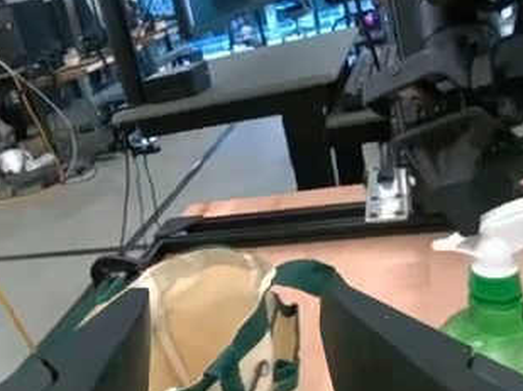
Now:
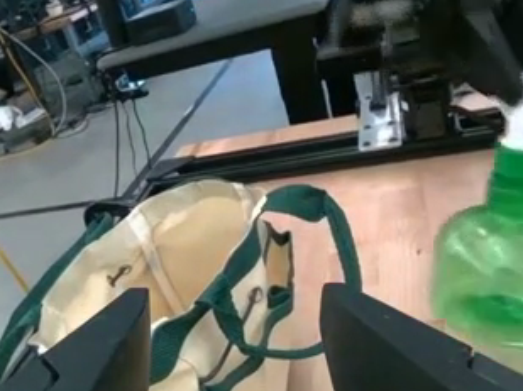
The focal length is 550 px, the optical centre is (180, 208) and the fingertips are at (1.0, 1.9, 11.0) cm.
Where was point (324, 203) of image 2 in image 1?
[331, 279]
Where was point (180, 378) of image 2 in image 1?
out of view
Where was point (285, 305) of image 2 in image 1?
[290, 380]
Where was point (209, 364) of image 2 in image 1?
out of view
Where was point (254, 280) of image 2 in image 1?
[261, 352]
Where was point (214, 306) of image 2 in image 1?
[221, 379]
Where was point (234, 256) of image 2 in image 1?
[243, 328]
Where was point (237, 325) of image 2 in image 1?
out of view
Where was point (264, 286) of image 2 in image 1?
[271, 360]
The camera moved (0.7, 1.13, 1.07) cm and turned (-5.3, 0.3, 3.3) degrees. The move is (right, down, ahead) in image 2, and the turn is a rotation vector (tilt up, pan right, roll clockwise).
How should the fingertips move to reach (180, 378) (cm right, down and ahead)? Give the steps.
Match in image 1: out of view, so can't triangulate
Depth by eye ≈ 27.3 cm
Right of the camera = (x - centre x) · depth / focal length = (180 - 180) · 27.3 / 550 = 0.0 cm
Down from the camera = (y - centre y) · depth / focal length = (378 - 208) · 27.3 / 550 = 8.4 cm
From the fingertips = (right, down, depth) - fingertips = (0.0, 8.4, 27.3) - (1.0, 1.9, 11.0) = (-1.0, 6.5, 16.3) cm
Would the fingertips close on that exact spot? no
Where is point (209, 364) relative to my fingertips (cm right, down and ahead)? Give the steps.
Match in image 1: out of view, so can't triangulate
Depth by eye ≈ 28.5 cm
Right of the camera = (x - centre x) · depth / focal length = (209 - 180) · 28.5 / 550 = 1.5 cm
Down from the camera = (y - centre y) · depth / focal length = (364 - 208) · 28.5 / 550 = 8.1 cm
From the fingertips = (right, down, depth) - fingertips = (1.5, 8.1, 28.5) - (1.0, 1.9, 11.0) = (0.5, 6.2, 17.5) cm
Would the fingertips close on that exact spot? no
